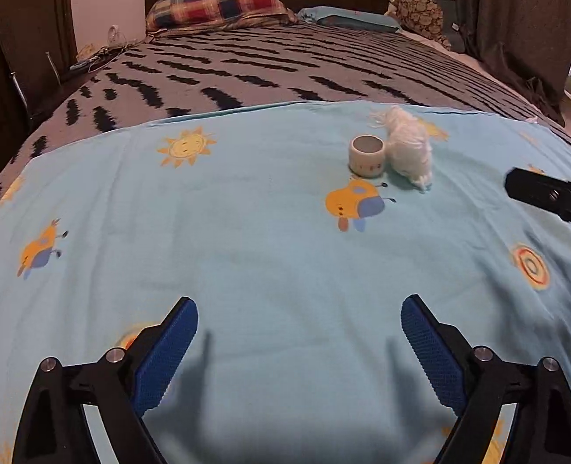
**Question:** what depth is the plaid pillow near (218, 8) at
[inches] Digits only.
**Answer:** 33.8

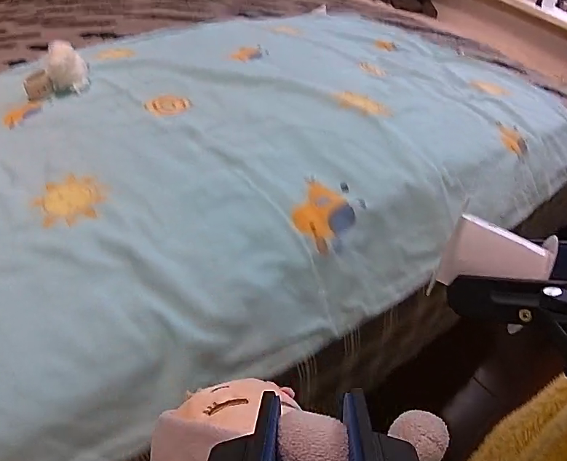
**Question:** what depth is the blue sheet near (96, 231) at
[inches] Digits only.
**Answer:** 10.6

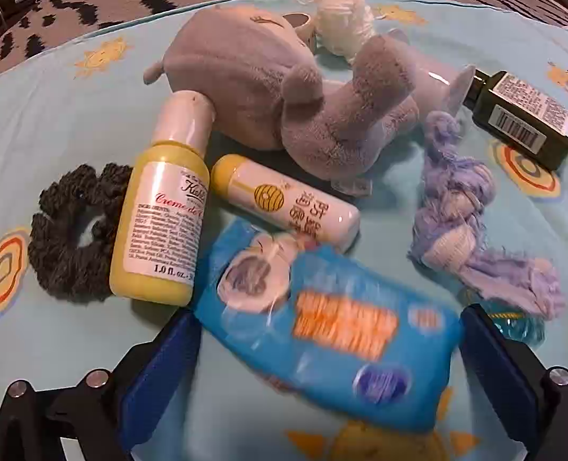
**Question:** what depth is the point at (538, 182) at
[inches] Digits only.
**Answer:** 5.4

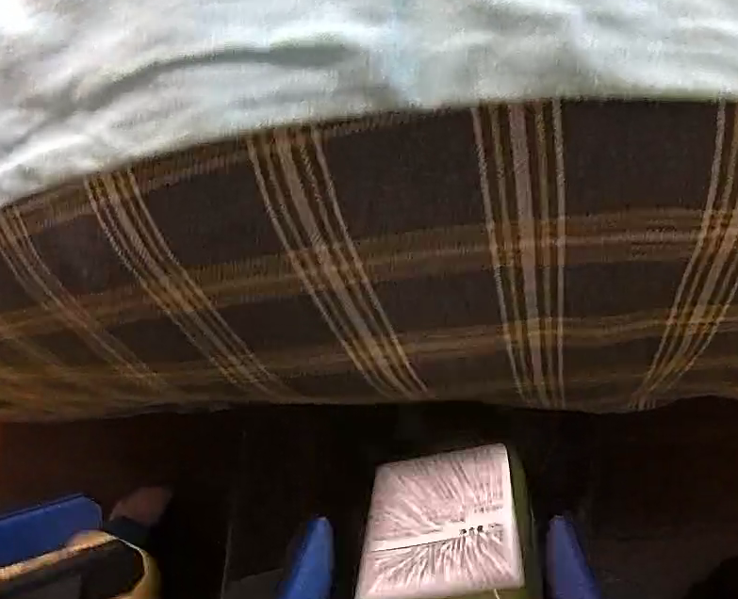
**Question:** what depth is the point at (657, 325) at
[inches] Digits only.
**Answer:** 5.1

